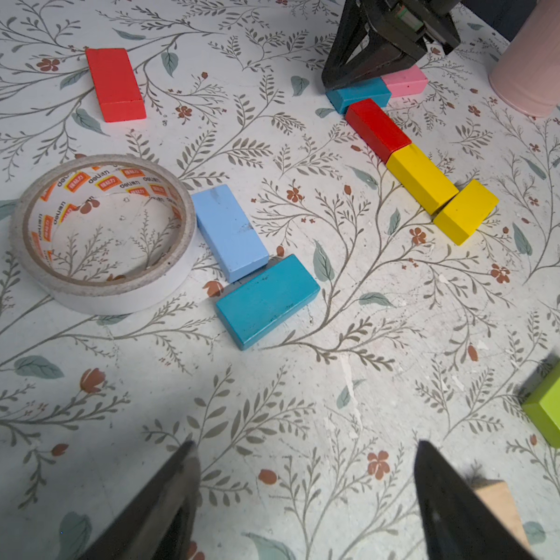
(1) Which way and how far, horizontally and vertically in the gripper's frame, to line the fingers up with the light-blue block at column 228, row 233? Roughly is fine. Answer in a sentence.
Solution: The in-plane displacement from the gripper axis to the light-blue block at column 228, row 233 amounts to 5 centimetres left and 2 centimetres up.
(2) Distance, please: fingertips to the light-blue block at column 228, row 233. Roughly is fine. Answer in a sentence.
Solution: Distance is 14 centimetres.
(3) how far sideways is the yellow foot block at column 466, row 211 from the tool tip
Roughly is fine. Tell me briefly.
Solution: 14 centimetres right, roughly.
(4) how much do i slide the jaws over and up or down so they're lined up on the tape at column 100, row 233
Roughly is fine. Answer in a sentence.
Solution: Move 13 centimetres left and 2 centimetres up to align with the tape at column 100, row 233.
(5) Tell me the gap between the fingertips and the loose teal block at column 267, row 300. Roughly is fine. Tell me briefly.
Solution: approx 10 centimetres
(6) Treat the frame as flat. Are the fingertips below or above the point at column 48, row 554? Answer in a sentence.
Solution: The fingertips appear above the point at column 48, row 554 in the frame.
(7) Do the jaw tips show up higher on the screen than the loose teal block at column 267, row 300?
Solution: No.
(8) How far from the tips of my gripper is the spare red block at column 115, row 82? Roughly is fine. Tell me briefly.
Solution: 27 centimetres from the fingertips.
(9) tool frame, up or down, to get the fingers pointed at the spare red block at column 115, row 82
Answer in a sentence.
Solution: In the gripper's own frame, the vertical direction toward the spare red block at column 115, row 82 is up.
